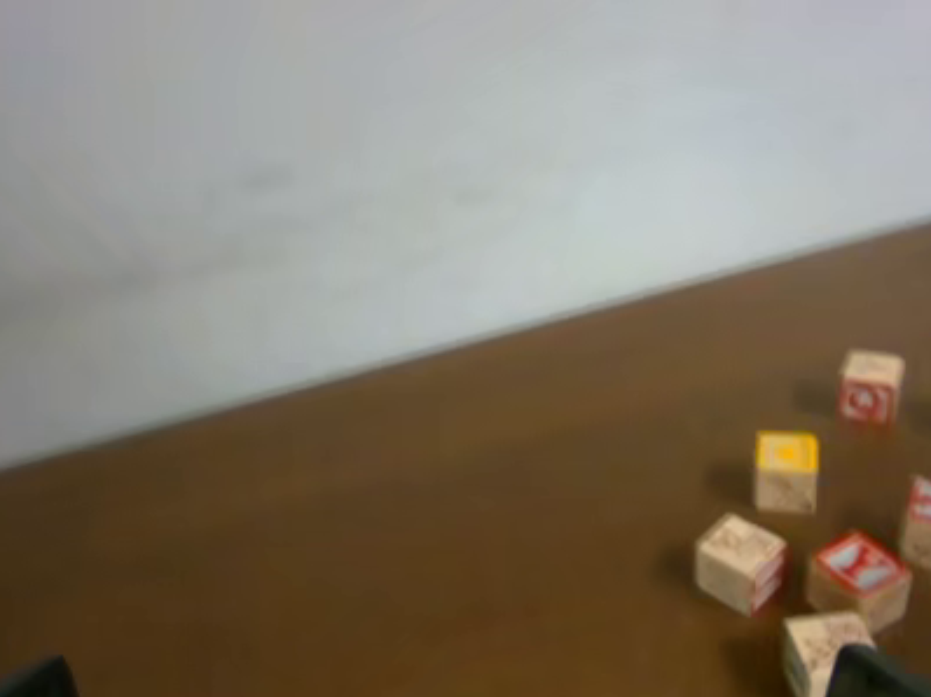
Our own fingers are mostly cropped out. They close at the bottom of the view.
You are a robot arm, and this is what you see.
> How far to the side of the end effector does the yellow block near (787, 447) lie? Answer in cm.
18.2 cm to the right
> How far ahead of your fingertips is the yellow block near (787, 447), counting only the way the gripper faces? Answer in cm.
29.9 cm
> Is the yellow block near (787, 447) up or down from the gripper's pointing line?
down
